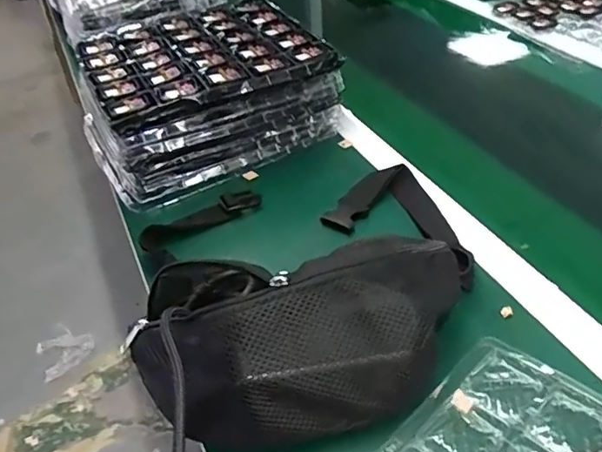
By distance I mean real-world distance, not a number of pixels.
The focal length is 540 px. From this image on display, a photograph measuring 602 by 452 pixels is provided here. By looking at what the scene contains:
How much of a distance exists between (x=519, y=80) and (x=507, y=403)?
1.437 m

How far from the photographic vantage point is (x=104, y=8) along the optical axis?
0.871m

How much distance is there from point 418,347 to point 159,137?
367 millimetres

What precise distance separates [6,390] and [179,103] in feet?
3.458

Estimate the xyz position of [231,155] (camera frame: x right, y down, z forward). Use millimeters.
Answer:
(-83, -85, 649)

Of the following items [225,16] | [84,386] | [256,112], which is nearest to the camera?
[256,112]

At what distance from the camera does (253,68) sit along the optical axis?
64.4 centimetres

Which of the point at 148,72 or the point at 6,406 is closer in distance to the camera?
the point at 148,72

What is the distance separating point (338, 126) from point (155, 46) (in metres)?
0.261

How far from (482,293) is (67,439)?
3.458ft

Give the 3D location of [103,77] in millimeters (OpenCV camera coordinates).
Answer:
(-233, -174, 639)

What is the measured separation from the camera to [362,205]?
59.0 centimetres

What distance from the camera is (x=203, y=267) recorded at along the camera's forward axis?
0.414 metres

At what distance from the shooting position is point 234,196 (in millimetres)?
617

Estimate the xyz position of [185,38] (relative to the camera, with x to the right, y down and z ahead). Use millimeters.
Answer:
(-152, -247, 712)

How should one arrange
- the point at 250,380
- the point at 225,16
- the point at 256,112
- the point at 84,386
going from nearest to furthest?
1. the point at 250,380
2. the point at 256,112
3. the point at 225,16
4. the point at 84,386

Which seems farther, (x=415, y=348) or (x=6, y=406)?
(x=6, y=406)

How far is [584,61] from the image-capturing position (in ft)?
2.812

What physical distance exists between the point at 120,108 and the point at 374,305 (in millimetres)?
365

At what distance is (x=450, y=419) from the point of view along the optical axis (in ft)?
1.231

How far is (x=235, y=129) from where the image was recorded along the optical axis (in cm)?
63.1

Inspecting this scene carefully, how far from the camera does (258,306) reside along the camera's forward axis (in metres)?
0.371

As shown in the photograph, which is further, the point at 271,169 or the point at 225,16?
the point at 225,16
